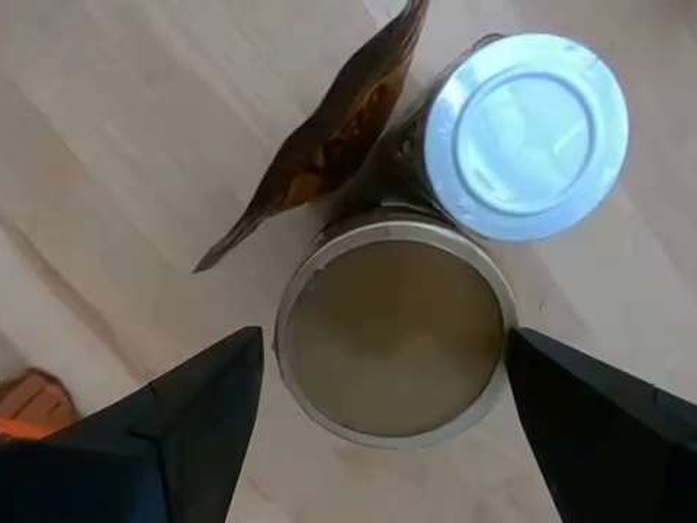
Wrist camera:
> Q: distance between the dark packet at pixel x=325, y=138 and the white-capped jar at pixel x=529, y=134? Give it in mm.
Straight line: 44mm.
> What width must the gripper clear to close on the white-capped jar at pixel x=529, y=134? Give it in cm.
Around 4.4cm, I'd say.
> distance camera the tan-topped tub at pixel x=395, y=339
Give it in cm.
Roughly 11.1cm.
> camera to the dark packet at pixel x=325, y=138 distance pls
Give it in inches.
Looks like 3.7in.
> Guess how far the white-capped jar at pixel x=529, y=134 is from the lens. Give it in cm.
Around 10.1cm.
